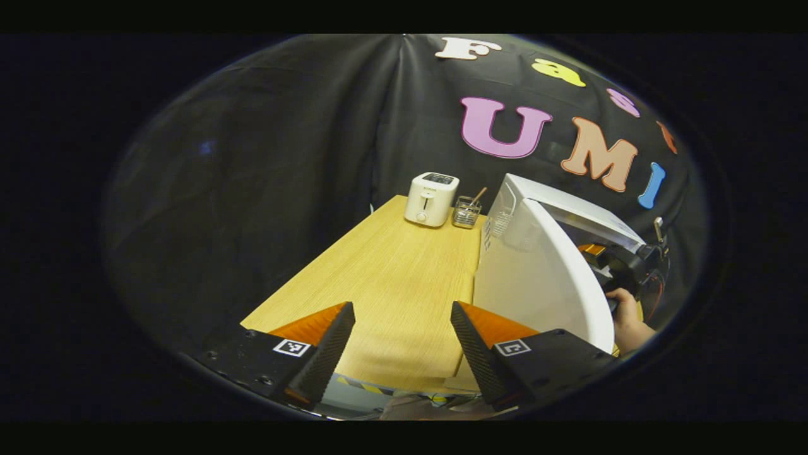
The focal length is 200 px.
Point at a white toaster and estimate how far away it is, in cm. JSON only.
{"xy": [433, 187], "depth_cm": 51.4}
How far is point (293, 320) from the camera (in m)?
0.26
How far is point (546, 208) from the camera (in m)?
0.27
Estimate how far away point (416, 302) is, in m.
0.34
